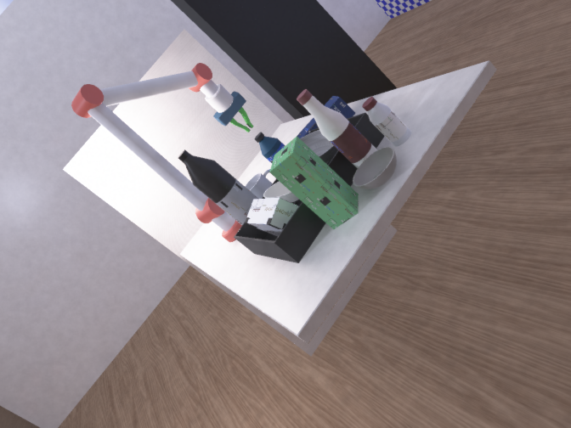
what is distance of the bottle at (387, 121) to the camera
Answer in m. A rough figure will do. I'd say 1.0 m.
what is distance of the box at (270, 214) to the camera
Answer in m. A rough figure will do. I'd say 1.1 m.
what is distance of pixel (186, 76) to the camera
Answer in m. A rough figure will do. I'd say 1.5 m.
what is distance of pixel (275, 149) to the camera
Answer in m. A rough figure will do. I'd say 1.4 m.
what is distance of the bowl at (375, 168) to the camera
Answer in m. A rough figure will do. I'd say 1.1 m.
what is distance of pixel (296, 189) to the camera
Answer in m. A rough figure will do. I'd say 1.0 m.
